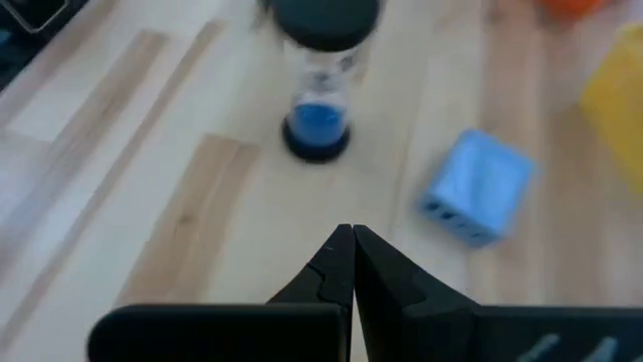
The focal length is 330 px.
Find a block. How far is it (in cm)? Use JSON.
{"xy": [472, 199], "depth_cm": 17.6}
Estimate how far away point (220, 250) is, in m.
0.181
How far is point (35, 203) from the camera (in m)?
0.185
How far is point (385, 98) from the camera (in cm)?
23.8
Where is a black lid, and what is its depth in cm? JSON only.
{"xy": [329, 25], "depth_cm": 12.5}
